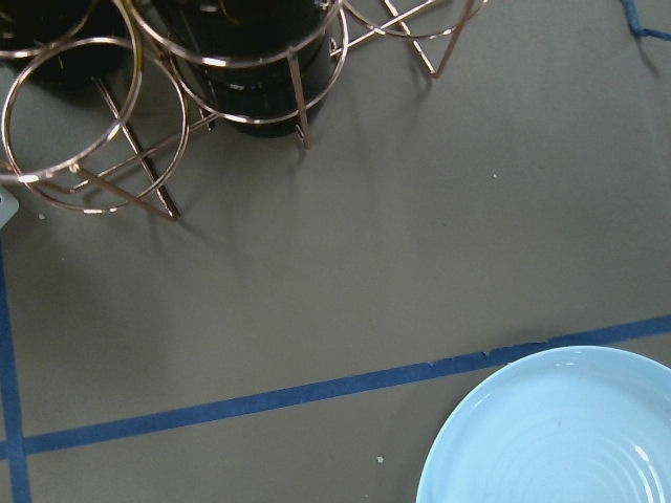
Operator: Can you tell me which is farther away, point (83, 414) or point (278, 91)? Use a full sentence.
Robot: Checking point (83, 414) against point (278, 91), the farther from the camera turns out to be point (83, 414).
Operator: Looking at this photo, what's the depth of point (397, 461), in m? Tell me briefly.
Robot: The distance from the camera to point (397, 461) is 0.271 m.
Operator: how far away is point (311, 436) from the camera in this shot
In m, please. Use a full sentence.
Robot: The distance between the camera and point (311, 436) comes out to 0.270 m.
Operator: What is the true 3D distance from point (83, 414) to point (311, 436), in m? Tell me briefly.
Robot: Point (83, 414) and point (311, 436) are 0.126 m apart.
